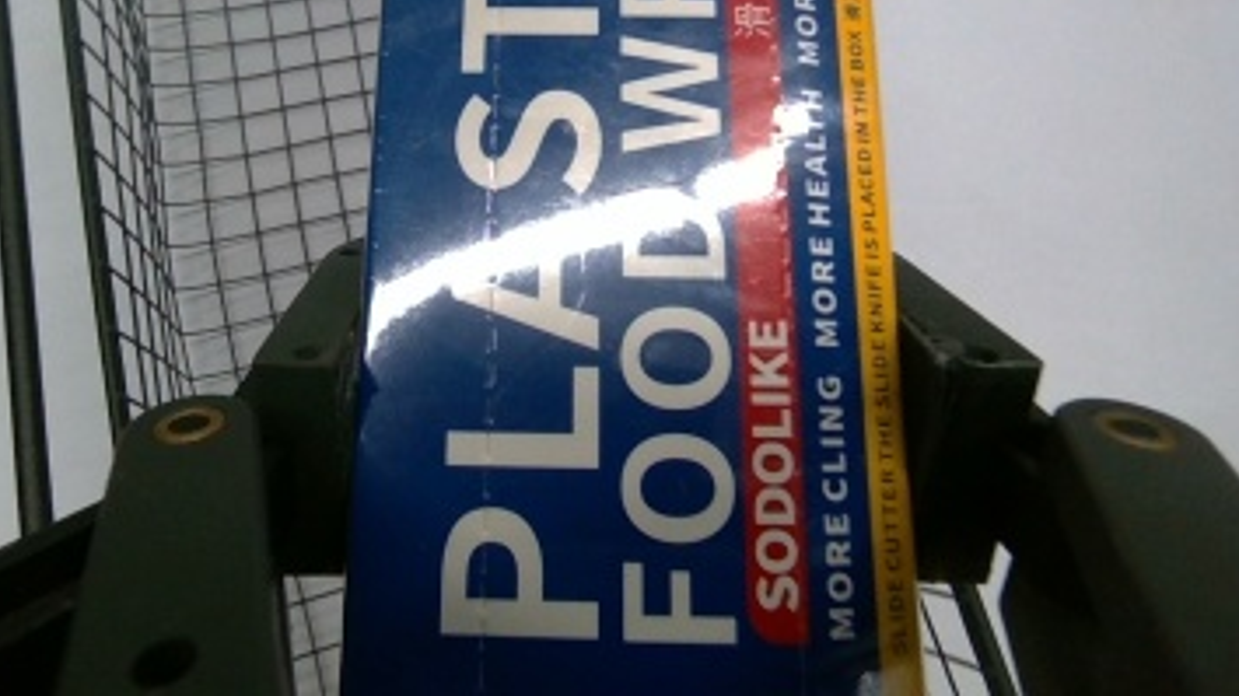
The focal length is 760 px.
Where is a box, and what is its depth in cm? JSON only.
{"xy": [635, 512], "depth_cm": 7.2}
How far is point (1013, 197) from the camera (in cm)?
26.2
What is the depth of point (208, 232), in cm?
23.8
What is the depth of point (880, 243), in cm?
7.8
